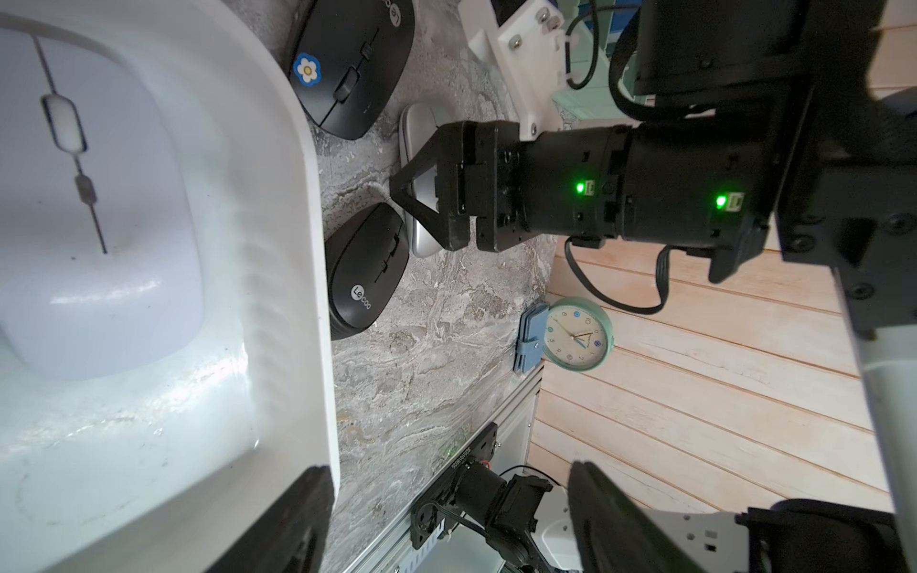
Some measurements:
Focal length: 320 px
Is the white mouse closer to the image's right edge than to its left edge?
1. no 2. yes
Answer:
1.
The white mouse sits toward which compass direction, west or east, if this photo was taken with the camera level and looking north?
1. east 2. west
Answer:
2.
